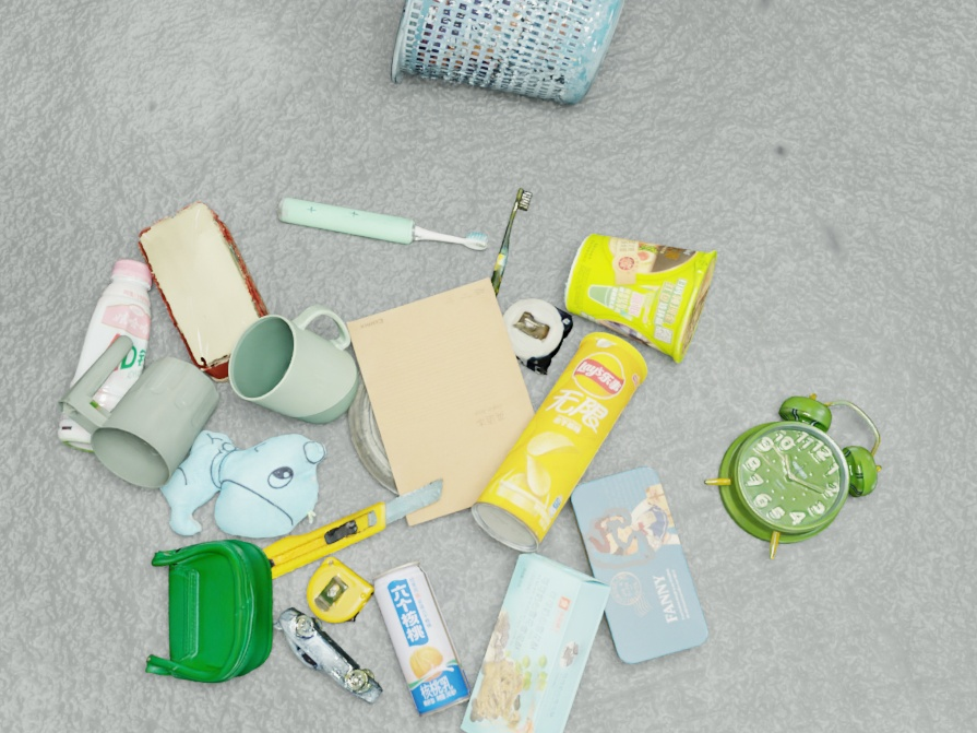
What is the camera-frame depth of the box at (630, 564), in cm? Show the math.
Opposite edges: (611, 474), (667, 654)
Physical size across the view ~ 17.4 cm
Size in pixels = sqrt((667 - 611)**2 + (654 - 474)**2) = 189 px
Focal length ~ 1000 px
Distance from the camera = focal length * physical size / size in pixels = 1000 * 17.4 / 189 = 92.1 cm
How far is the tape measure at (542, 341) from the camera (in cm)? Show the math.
Opposite edges: (551, 303), (519, 361)
Physical size across the view ~ 6.6 cm
Size in pixels = sqrt((551 - 519)**2 + (361 - 303)**2) = 66 px
Distance from the camera = focal length * physical size / size in pixels = 1000 * 6.6 / 66 = 100.0 cm
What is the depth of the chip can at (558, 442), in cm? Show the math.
Opposite edges: (627, 341), (496, 540)
Physical size across the view ~ 22.0 cm
Size in pixels = sqrt((627 - 496)**2 + (540 - 341)**2) = 238 px
Distance from the camera = focal length * physical size / size in pixels = 1000 * 22.0 / 238 = 92.4 cm
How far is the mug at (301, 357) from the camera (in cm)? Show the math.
Opposite edges: (228, 367), (357, 367)
Physical size across the view ~ 12.5 cm
Size in pixels = 357 - 228 = 129 px
Distance from the camera = focal length * physical size / size in pixels = 1000 * 12.5 / 129 = 96.9 cm
